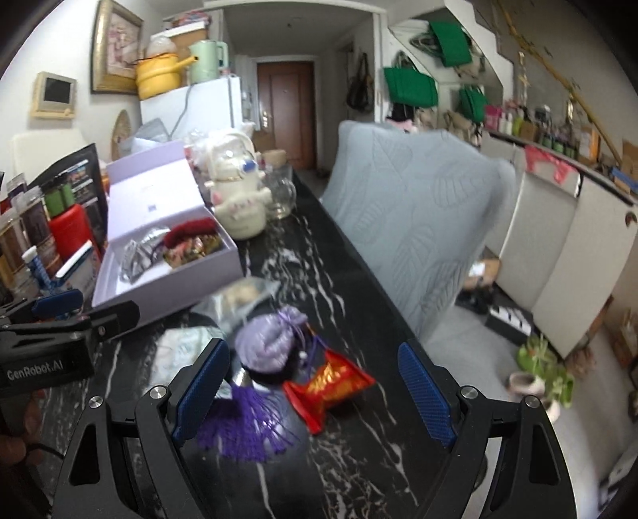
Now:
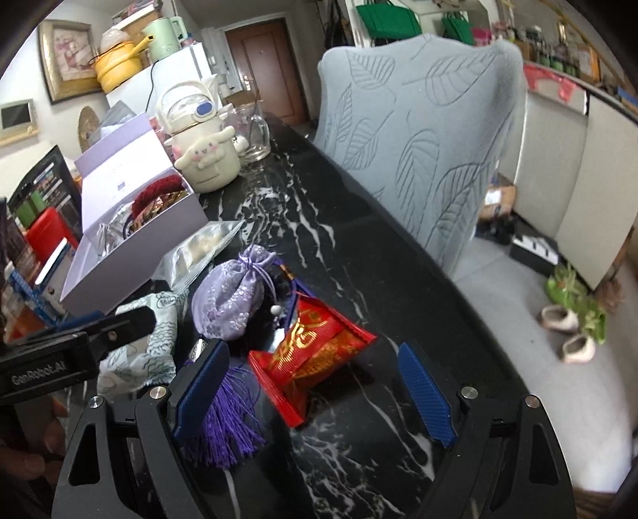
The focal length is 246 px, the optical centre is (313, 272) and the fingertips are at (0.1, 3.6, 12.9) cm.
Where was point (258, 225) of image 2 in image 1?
[284, 285]
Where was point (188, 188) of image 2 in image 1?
[225, 237]
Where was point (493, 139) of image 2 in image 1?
[476, 245]
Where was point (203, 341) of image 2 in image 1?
[245, 370]
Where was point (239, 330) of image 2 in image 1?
[279, 367]
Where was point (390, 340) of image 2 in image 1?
[380, 385]
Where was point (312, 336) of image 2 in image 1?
[337, 375]
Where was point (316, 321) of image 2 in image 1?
[338, 366]
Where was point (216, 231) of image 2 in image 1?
[255, 287]
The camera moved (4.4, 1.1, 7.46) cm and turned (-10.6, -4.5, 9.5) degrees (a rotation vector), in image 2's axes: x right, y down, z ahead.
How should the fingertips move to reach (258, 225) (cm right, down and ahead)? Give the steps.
In image 1: (284, 285)
Lens distortion: small
Corrected for the turn = (284, 285) rotated by (10.6, 4.5, -9.5) degrees = (302, 243)
Shift in x = 302 - 258 = 44 px
Pixels from centre = 302 - 313 = -11 px
Depth = (focal length × move right - pixels from centre × move ahead) / shift = (246 × 4.4 - (-11) × 7.46) / 44 = (1082.4 - (-82.06)) / 44 = 1164.46 / 44 = 26.5 cm
Right of the camera ≈ -6.1 cm
Down from the camera ≈ -5.2 cm
From the fingertips = (right, down, depth) - fingertips = (-6.1, -5.2, 26.5) - (0.1, 3.6, 12.9) = (-6.2, -8.8, 13.6) cm
Between the fingers? no
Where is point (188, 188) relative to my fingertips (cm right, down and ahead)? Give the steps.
In image 1: (225, 237)
Lens distortion: too large to triangulate
Depth by eye ≈ 28.0 cm
Right of the camera ≈ -16.6 cm
Down from the camera ≈ -11.0 cm
From the fingertips = (right, down, depth) - fingertips = (-16.6, -11.0, 28.0) - (0.1, 3.6, 12.9) = (-16.7, -14.6, 15.1) cm
Between the fingers? no
